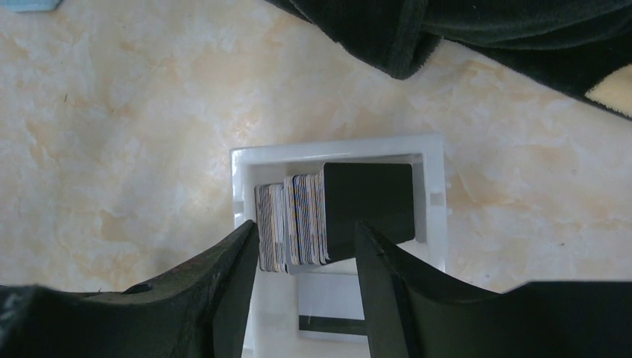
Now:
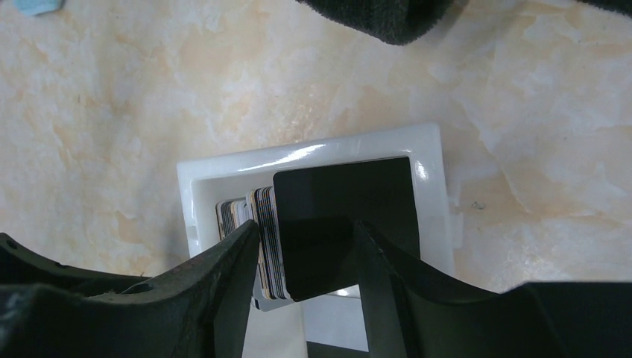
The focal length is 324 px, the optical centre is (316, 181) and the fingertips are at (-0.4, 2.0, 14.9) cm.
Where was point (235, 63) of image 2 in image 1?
[248, 79]
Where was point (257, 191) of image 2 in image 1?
[295, 177]
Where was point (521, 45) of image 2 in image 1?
[469, 88]
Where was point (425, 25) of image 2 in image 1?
[414, 68]
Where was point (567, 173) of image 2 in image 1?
[498, 174]
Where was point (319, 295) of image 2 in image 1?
[341, 260]
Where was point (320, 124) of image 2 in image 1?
[323, 134]
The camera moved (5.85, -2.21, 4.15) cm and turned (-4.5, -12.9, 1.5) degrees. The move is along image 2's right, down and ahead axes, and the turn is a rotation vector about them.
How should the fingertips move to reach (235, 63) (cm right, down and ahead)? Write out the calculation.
Same point in image 1: (248, 79)
Lens distortion: small
With the camera's turn undone = (248, 79) rotated by (4.5, 12.9, -1.5) degrees = (318, 54)
Parallax in x = 318 - 235 = 83 px
Pixels from centre = 318 - 316 = 2 px
Depth = (focal length · move right - pixels from centre · move ahead) / parallax = (324 · 5.85 - 2 · 4.15) / 83 = (1895.4 - 8.3) / 83 = 1887.1 / 83 = 22.7 cm
Right of the camera = (x - centre x) · depth / focal length = (235 - 316) · 22.7 / 324 = -5.7 cm
Down from the camera = (y - centre y) · depth / focal length = (63 - 181) · 22.7 / 324 = -8.3 cm
Offset = (right, down, depth) - fingertips = (-5.7, -8.3, 22.7) - (-0.4, 2.0, 14.9) = (-5.3, -10.3, 7.8) cm
Between the fingers? no
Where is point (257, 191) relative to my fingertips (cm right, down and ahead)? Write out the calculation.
Same point in image 1: (295, 177)
Lens distortion: small
With the camera's turn undone = (295, 177) rotated by (4.5, 12.9, -1.5) degrees = (368, 151)
Parallax in x = 368 - 257 = 111 px
Pixels from centre = 368 - 316 = 52 px
Depth = (focal length · move right - pixels from centre · move ahead) / parallax = (324 · 5.85 - 52 · 4.15) / 111 = (1895.4 - 215.8) / 111 = 1679.6 / 111 = 15.1 cm
Right of the camera = (x - centre x) · depth / focal length = (257 - 316) · 15.1 / 324 = -2.7 cm
Down from the camera = (y - centre y) · depth / focal length = (191 - 181) · 15.1 / 324 = 0.5 cm
Offset = (right, down, depth) - fingertips = (-2.7, 0.5, 15.1) - (-0.4, 2.0, 14.9) = (-2.3, -1.5, 0.2) cm
Between the fingers? maybe
